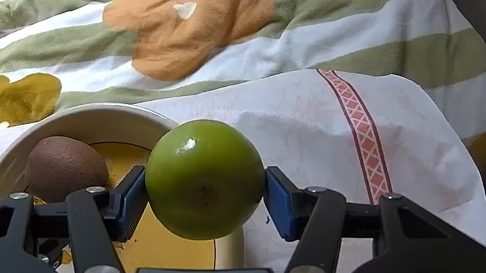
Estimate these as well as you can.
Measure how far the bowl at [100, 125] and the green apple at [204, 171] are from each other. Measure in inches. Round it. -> 6 in.
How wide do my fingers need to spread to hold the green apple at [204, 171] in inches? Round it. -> 2 in.
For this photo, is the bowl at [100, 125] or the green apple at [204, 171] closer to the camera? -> The green apple.
